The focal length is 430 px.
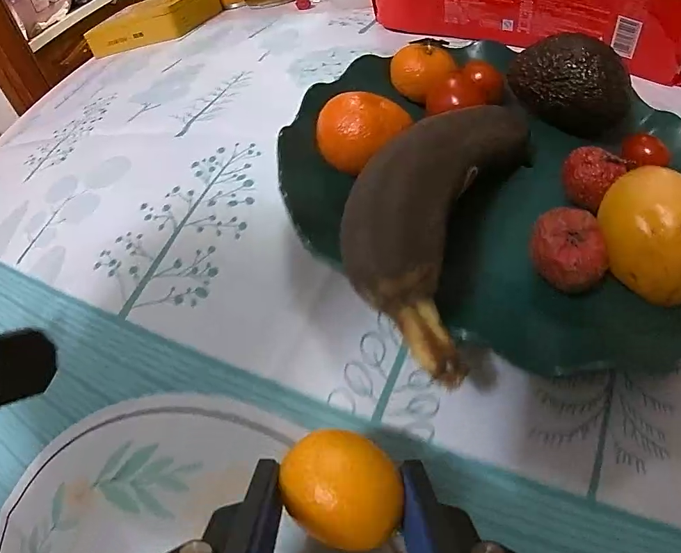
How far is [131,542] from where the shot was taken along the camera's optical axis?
0.118m

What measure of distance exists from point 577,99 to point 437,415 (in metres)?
0.180

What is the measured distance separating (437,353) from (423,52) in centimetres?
18.6

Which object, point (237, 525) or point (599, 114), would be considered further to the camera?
point (599, 114)

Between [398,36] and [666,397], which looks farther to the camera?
[398,36]

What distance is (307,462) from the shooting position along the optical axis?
102 mm

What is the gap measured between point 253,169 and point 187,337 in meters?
0.106

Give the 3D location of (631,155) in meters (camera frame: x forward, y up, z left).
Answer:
(0.181, 0.072, -0.151)

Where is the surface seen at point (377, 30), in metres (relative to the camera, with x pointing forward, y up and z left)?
(0.345, 0.230, -0.033)

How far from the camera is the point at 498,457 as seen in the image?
4.82 inches

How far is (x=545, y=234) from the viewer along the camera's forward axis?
142 millimetres

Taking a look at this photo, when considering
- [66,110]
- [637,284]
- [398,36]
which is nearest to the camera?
[637,284]

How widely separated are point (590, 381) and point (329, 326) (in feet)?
0.333

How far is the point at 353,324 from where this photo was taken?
161 millimetres

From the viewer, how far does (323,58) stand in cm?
31.5

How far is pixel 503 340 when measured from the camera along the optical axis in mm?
123

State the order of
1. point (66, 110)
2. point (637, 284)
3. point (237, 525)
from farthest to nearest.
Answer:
point (66, 110)
point (637, 284)
point (237, 525)

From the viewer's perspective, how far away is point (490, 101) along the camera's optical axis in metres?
0.225

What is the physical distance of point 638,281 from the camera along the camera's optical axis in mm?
133

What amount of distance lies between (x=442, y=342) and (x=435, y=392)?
34 millimetres

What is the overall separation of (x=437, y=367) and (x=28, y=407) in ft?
0.618

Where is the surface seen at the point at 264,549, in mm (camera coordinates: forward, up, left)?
(80, -60, 17)

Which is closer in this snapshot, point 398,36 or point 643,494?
point 643,494
